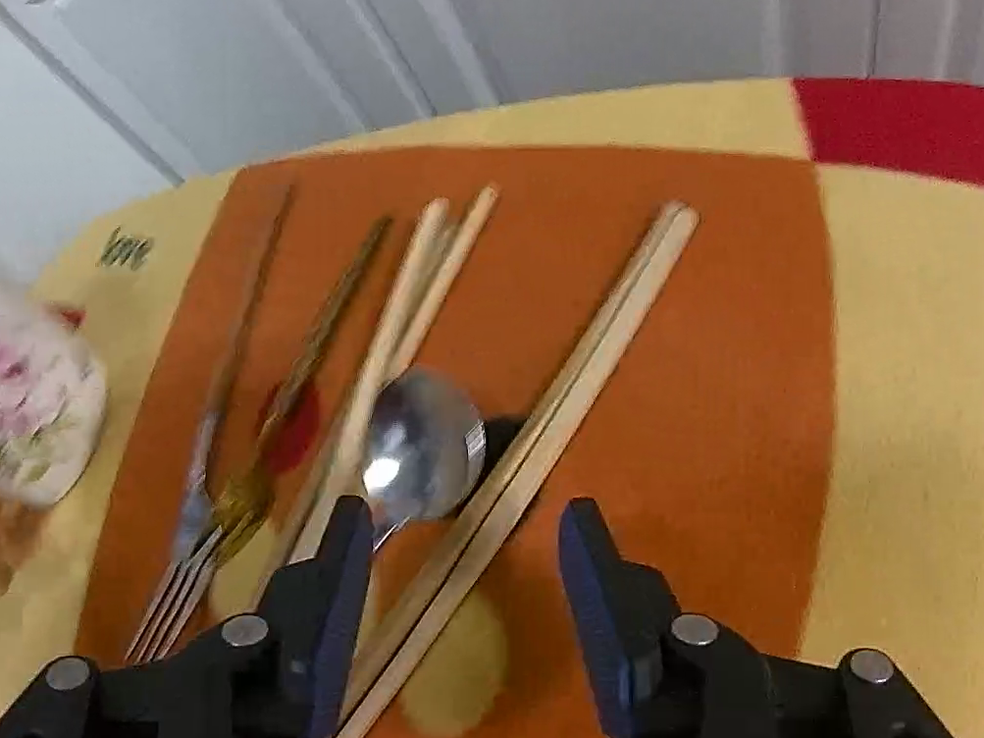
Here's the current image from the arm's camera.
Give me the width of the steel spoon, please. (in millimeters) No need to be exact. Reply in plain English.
Just about 34 mm.

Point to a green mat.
This image doesn't seem to have a green mat in it.

